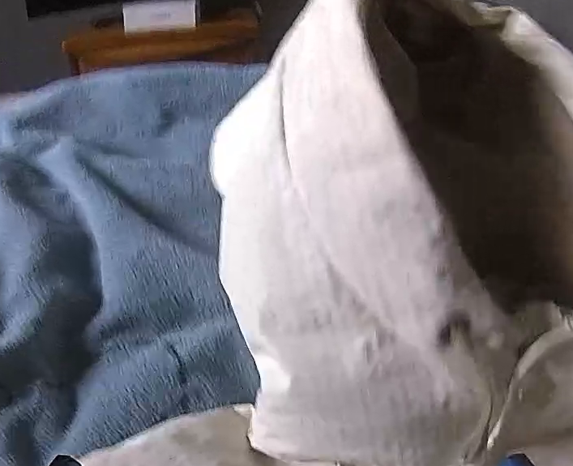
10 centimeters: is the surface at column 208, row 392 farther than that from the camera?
Yes
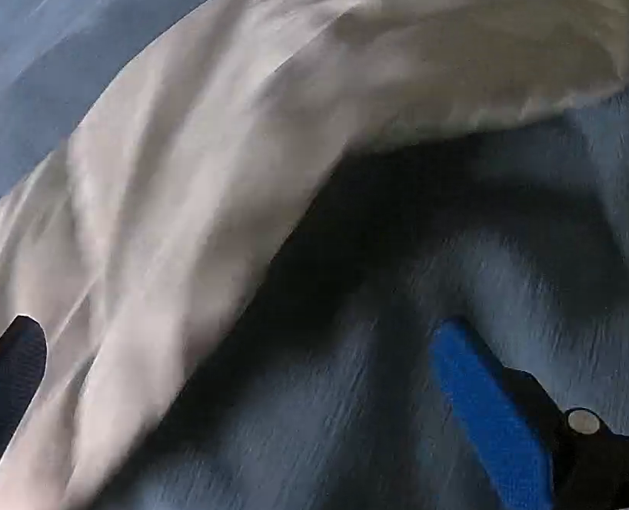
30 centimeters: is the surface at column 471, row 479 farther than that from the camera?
No
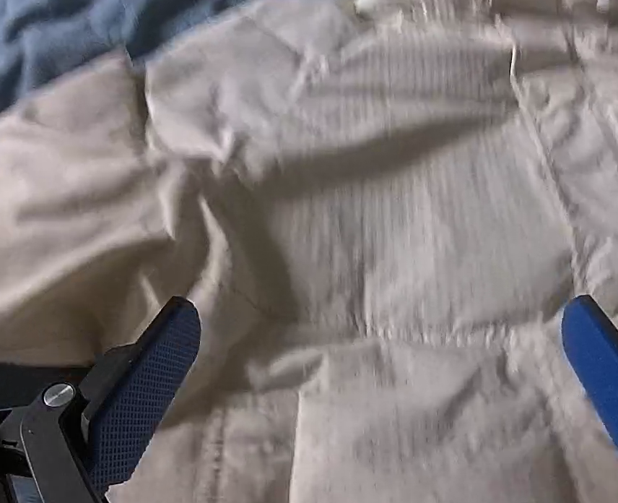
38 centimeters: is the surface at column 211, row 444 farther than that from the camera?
No
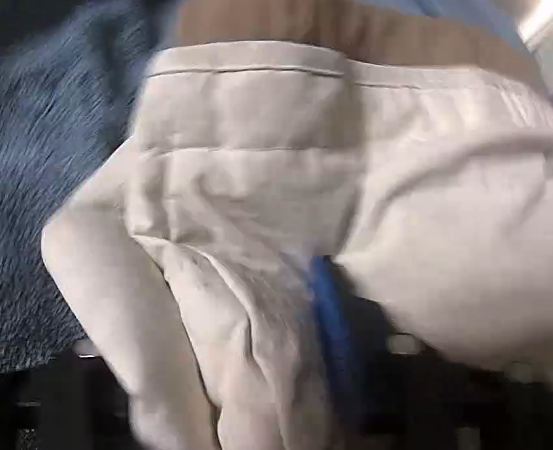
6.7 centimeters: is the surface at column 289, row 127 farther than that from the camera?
Yes
